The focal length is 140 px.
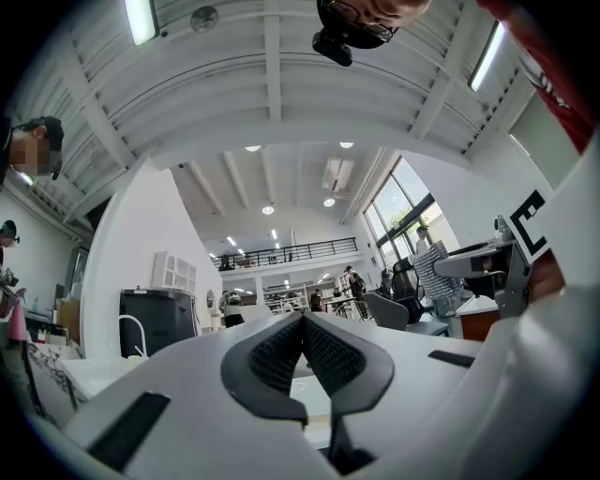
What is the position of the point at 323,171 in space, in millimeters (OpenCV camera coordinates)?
(897, -2644, 4836)

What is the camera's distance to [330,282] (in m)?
6.286

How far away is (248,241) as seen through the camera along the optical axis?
612.9 centimetres

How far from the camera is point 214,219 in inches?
235.14

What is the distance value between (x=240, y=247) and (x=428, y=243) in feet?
22.873

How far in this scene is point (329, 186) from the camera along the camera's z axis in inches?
195.94

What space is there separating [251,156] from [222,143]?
3.720 meters

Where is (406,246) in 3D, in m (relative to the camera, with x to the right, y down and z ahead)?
(3.553, 0.104, 4.066)

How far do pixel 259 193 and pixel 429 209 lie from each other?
5969mm

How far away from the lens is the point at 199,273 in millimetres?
2864

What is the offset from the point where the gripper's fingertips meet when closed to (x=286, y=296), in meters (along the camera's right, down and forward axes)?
(-0.543, 2.161, 5.493)

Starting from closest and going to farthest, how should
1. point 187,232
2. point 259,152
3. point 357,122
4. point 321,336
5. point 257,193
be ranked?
1. point 321,336
2. point 357,122
3. point 187,232
4. point 259,152
5. point 257,193

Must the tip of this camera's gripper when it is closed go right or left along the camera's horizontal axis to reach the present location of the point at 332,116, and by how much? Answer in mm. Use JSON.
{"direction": "right", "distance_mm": 337}

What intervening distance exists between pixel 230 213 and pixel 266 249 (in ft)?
7.958

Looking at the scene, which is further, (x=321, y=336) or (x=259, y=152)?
(x=259, y=152)

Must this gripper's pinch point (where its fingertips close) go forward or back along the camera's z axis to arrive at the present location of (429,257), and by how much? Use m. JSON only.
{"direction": "forward", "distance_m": 0.070}

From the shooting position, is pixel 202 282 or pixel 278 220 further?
pixel 278 220

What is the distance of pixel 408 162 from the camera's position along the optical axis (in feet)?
9.672

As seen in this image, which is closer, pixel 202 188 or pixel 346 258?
pixel 202 188

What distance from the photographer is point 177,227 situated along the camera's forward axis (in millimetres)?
2341

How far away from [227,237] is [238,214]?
118.5 cm

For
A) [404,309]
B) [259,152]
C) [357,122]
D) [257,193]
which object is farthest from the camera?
[257,193]

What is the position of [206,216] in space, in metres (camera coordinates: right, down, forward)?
(-4.354, -1.266, 5.920)

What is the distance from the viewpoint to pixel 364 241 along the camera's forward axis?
5.859 m

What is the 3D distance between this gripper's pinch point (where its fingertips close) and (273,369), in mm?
53

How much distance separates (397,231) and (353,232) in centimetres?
241.1

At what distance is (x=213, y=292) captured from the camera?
336.0 cm
